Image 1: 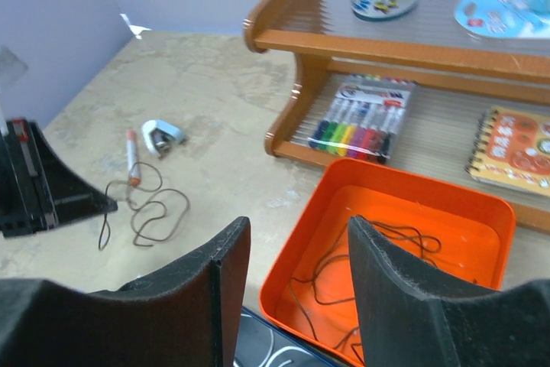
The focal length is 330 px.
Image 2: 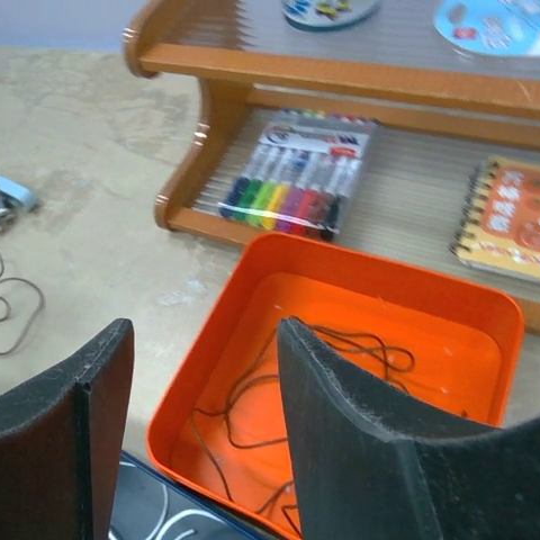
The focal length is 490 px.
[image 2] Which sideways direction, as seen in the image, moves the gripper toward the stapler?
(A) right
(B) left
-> B
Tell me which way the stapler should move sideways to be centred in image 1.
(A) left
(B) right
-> B
